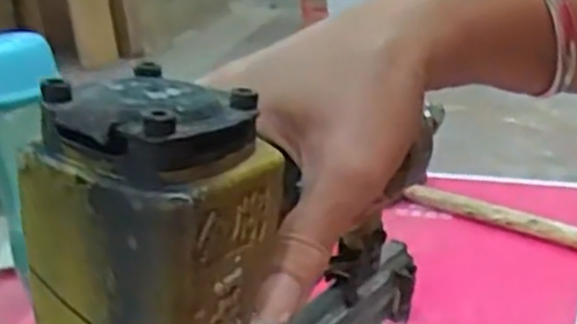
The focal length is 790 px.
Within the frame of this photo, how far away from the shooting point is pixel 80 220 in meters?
0.215

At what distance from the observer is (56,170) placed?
8.45 inches

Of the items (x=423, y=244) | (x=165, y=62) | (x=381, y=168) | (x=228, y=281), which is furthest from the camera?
(x=165, y=62)

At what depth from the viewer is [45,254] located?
22.8 centimetres

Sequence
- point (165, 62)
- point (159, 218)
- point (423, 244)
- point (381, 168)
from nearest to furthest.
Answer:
point (159, 218), point (381, 168), point (423, 244), point (165, 62)

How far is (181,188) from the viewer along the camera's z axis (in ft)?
0.675

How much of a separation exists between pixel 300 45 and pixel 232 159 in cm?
7.6

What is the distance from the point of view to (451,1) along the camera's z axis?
292mm

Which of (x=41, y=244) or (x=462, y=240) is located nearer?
(x=41, y=244)

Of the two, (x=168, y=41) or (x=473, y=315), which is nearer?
(x=473, y=315)

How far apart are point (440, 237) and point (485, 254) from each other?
0.159 feet

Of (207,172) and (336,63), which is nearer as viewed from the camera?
(207,172)

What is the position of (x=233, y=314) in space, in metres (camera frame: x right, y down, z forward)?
(-0.016, 0.045, 0.235)

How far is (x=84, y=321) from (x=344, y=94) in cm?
11.3

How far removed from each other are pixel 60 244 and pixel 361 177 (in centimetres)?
10.0

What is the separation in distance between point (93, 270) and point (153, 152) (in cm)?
4.0

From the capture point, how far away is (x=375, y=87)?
27.5cm

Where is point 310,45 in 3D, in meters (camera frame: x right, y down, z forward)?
(0.008, -0.041, 0.282)

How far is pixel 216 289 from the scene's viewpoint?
0.224 m

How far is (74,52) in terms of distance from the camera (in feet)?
4.572

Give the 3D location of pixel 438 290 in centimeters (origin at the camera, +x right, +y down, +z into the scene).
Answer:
(12.9, 11.1, 67.3)

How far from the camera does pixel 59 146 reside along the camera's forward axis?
21.6 centimetres

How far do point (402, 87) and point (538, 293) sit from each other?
43.7cm
